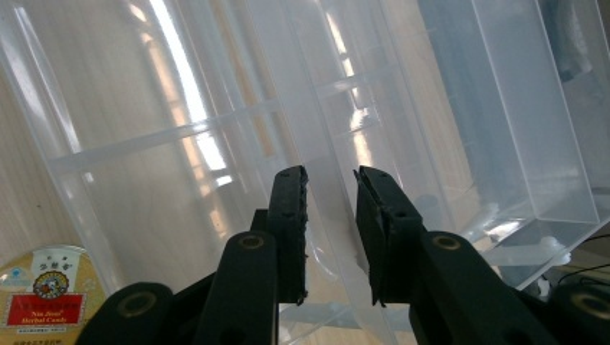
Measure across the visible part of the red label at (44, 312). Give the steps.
True size: about 1.5 cm
Opposite edges: (44, 299), (44, 324)
Apparent size = 324 - 299 = 25 px
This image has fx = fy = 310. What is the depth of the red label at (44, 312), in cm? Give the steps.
Depth = focal length * true size / apparent size = 310 * 1.5 / 25 = 18.6 cm
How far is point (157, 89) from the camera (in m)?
0.248
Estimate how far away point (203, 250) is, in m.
0.255
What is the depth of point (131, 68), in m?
0.242
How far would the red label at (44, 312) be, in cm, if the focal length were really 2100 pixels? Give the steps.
Depth = focal length * true size / apparent size = 2100 * 1.5 / 25 = 126.0 cm
